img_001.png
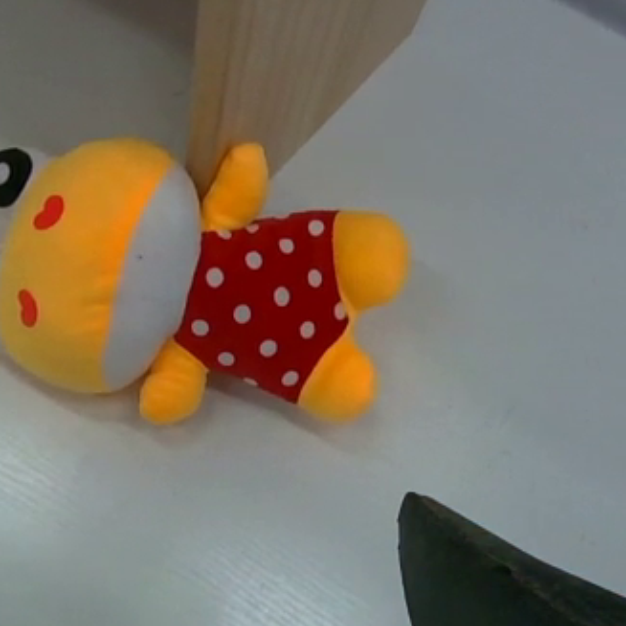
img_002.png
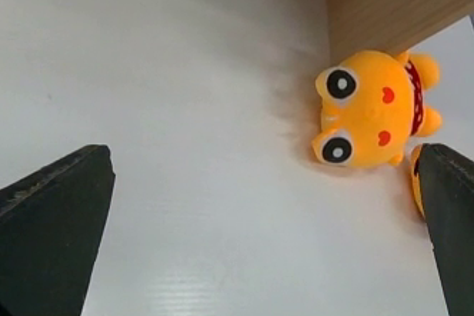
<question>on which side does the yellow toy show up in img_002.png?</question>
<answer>right</answer>
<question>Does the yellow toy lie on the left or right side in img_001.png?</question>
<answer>left</answer>
